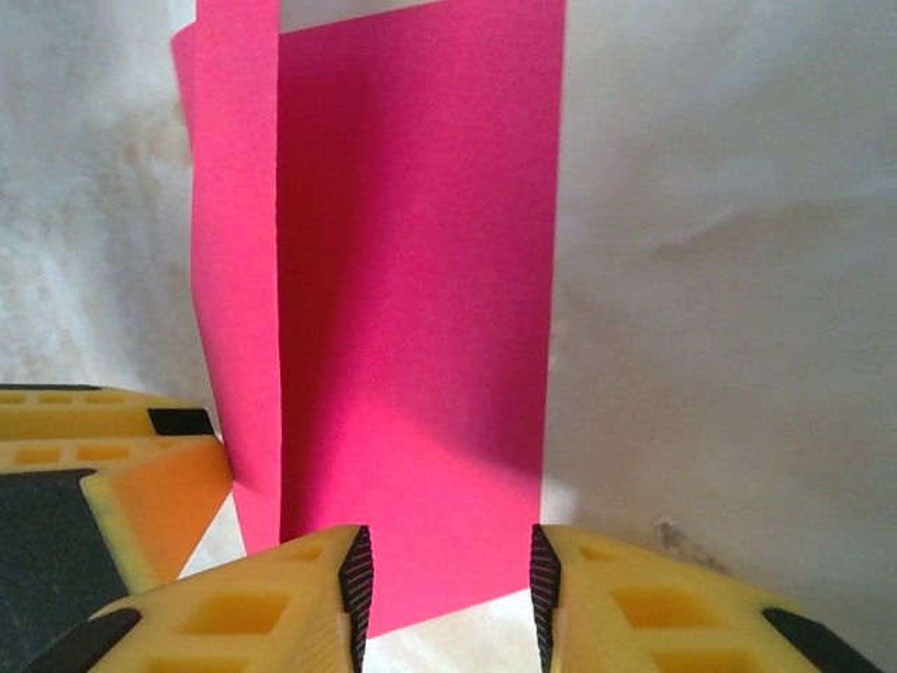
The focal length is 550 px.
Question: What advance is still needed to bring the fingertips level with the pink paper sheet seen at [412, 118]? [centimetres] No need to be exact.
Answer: 3 centimetres

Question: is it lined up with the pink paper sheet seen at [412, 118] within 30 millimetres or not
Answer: no

